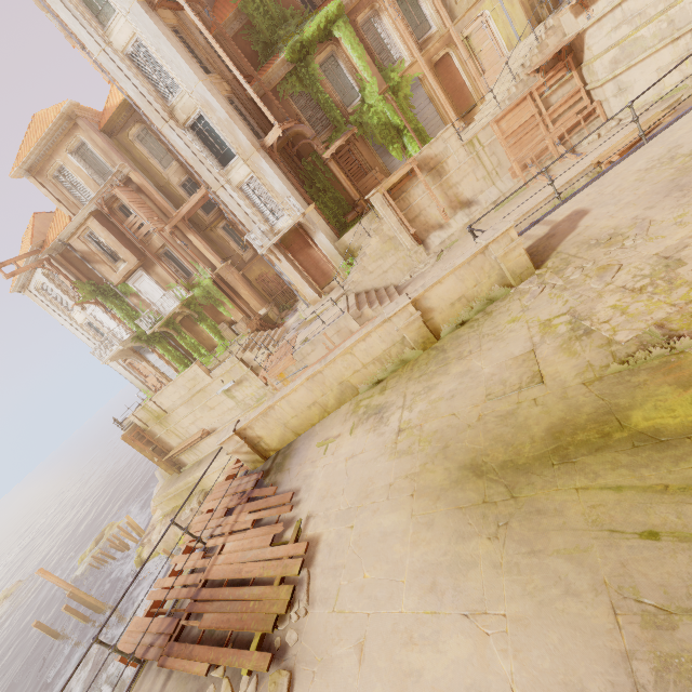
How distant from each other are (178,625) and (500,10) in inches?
1076

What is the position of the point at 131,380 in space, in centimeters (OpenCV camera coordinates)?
(-1875, 298, 3023)

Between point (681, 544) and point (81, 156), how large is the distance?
31057 millimetres

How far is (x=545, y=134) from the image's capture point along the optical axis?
16094 mm

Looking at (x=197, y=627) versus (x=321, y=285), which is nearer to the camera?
(x=197, y=627)

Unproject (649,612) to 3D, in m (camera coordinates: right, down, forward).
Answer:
(2.26, 1.98, 2.57)

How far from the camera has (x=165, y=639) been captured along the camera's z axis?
234 inches

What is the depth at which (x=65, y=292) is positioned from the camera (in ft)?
86.0

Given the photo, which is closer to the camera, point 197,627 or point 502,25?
point 197,627

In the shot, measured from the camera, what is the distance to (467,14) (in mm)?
18484

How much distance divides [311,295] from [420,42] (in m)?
15.4

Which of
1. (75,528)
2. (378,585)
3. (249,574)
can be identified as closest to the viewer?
(378,585)

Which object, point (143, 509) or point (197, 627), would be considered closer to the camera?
point (197, 627)

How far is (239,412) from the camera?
76.6 ft

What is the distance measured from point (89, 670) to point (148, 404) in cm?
1589

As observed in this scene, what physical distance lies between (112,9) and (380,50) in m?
13.3

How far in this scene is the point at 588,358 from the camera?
461 centimetres

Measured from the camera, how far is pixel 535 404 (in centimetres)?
462

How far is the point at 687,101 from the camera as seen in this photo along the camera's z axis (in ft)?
42.3

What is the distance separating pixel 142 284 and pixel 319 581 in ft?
86.4

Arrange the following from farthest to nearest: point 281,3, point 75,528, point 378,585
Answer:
point 75,528, point 281,3, point 378,585

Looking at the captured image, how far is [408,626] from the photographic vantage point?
3.62 m

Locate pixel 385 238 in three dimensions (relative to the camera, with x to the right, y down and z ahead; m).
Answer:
(2.05, -5.60, 18.00)
